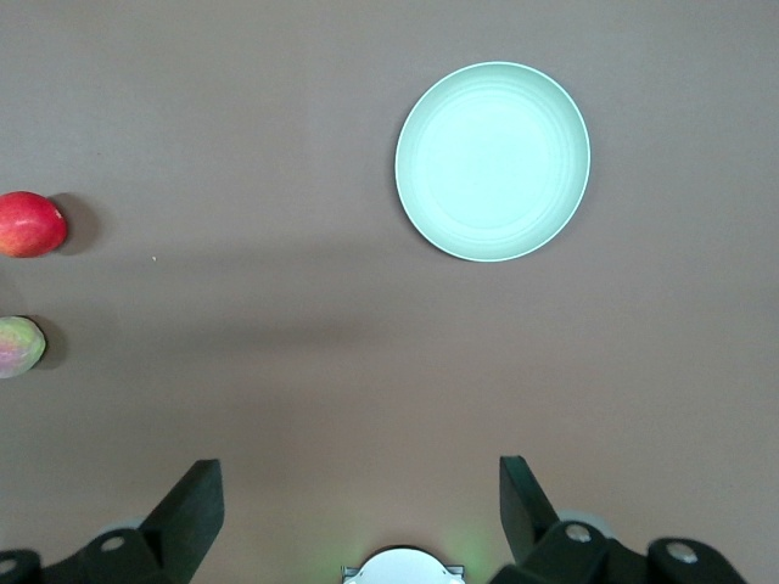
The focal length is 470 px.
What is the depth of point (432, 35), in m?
0.526
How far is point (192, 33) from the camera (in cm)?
53.2
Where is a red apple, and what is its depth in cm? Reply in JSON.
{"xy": [33, 228], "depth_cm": 53.4}
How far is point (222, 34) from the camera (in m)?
0.532
